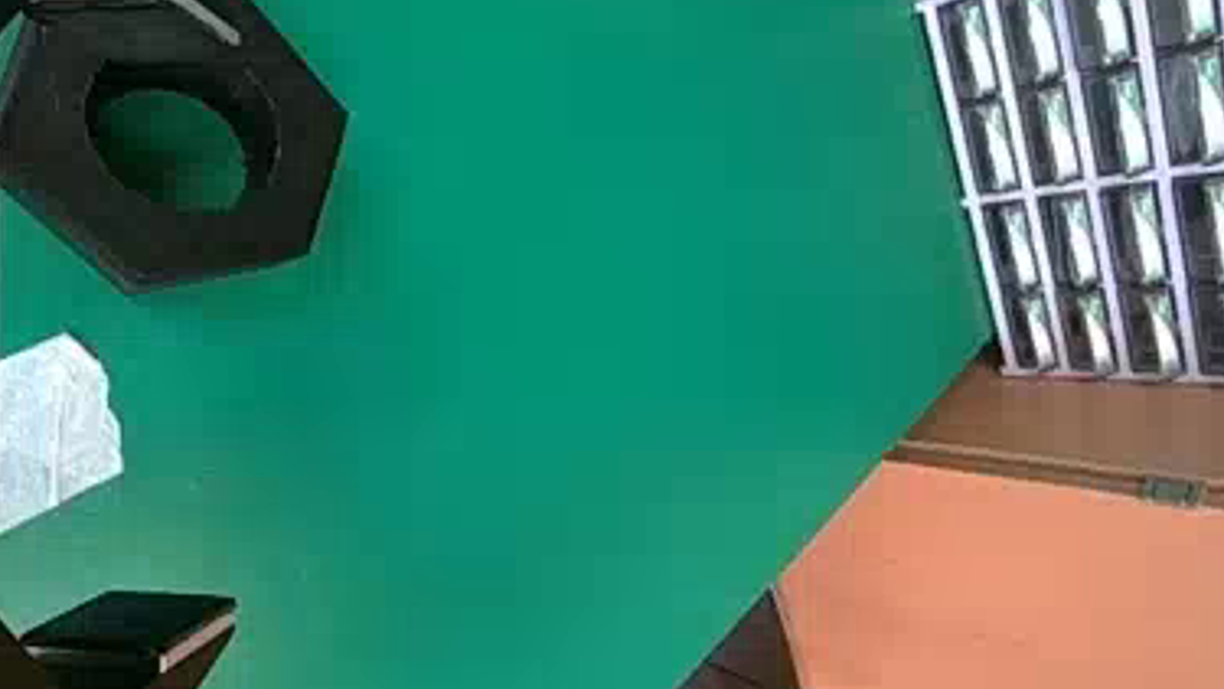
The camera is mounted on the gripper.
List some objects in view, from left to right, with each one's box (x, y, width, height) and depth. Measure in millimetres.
white paper piece: [1005, 206, 33, 81]; 569 mm
white paper piece: [1064, 199, 36, 88]; 527 mm

